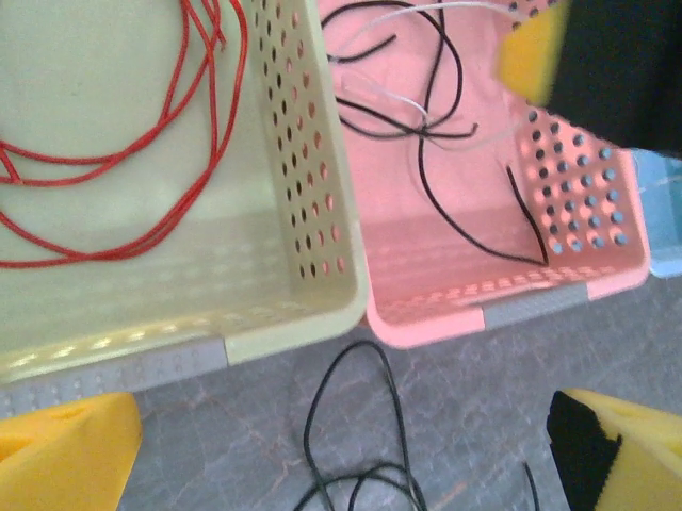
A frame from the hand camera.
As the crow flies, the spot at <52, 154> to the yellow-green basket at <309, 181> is 13.1 centimeters.
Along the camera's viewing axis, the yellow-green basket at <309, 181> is 21.5 centimeters out.
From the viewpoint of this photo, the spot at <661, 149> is 13.9 centimeters away.
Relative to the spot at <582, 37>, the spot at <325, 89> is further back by 4.9 centimeters.
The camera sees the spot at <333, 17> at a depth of 28.4 centimeters.
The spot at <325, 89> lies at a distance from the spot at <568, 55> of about 9.6 centimeters.
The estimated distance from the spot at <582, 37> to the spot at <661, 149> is 4.6 centimeters.
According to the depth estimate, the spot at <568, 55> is 14.4 centimeters from the camera.
